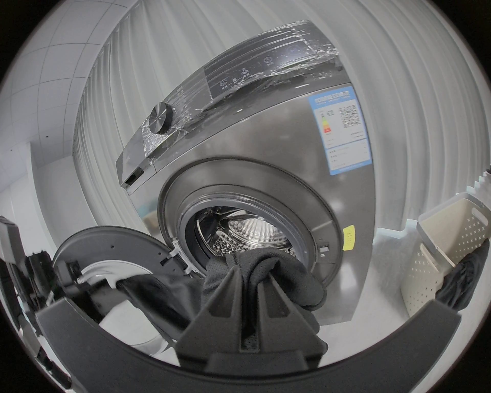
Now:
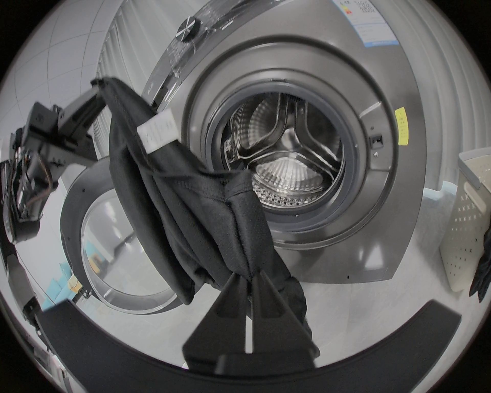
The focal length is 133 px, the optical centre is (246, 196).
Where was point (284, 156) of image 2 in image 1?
[253, 217]
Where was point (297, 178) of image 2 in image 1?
[266, 233]
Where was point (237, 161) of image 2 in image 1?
[210, 218]
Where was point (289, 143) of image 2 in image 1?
hidden
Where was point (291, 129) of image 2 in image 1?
hidden
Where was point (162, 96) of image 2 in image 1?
[138, 174]
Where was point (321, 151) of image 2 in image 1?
hidden
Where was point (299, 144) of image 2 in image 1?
hidden
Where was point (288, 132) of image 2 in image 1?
hidden
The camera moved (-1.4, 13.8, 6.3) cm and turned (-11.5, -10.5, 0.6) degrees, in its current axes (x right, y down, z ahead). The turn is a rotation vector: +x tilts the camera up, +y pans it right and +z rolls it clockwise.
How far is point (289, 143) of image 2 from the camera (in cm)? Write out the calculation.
In image 1: hidden, so can't triangulate
Depth by eye ≈ 48.5 cm
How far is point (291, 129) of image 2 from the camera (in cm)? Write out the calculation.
In image 1: hidden, so can't triangulate
Depth by eye ≈ 44.6 cm
